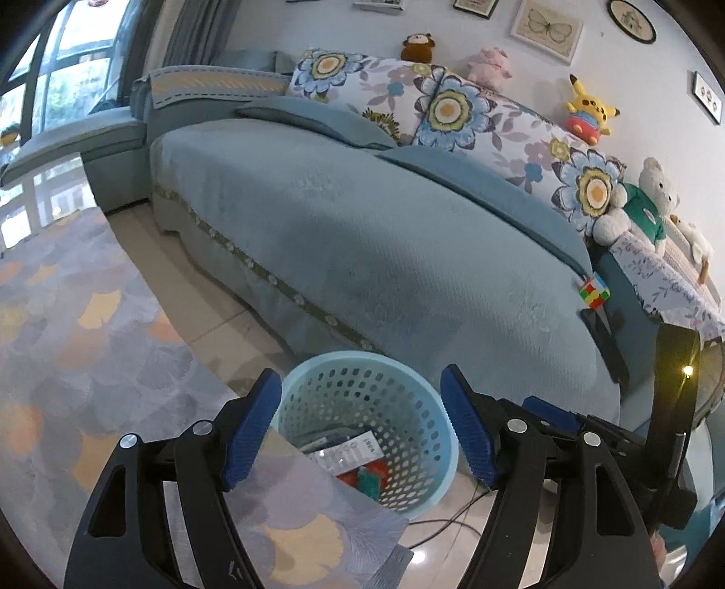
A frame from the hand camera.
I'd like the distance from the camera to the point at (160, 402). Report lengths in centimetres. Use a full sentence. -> The estimated depth of the point at (160, 402) from the camera is 14.7 cm.
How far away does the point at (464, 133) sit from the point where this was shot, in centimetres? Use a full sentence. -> The point at (464, 133) is at a depth of 74.1 cm.
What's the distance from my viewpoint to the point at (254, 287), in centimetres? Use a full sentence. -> Looking through the camera, the point at (254, 287) is about 63.2 cm away.
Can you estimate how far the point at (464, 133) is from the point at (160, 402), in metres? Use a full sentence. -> The point at (160, 402) and the point at (464, 133) are 0.973 m apart.
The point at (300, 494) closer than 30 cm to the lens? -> Yes.
